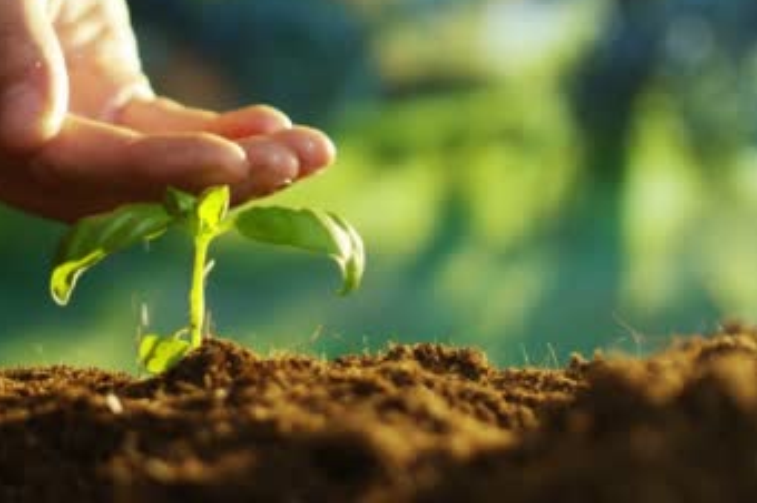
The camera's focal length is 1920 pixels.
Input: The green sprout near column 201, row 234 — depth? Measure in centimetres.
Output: 57.4 cm
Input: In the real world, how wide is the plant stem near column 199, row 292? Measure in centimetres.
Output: 0.3 cm
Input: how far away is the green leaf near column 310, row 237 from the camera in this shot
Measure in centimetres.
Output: 55.8 cm
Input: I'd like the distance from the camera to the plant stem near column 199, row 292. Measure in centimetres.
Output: 57.8 cm
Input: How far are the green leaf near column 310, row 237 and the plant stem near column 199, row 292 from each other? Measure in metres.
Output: 0.044 m
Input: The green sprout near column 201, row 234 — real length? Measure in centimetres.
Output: 9.1 cm
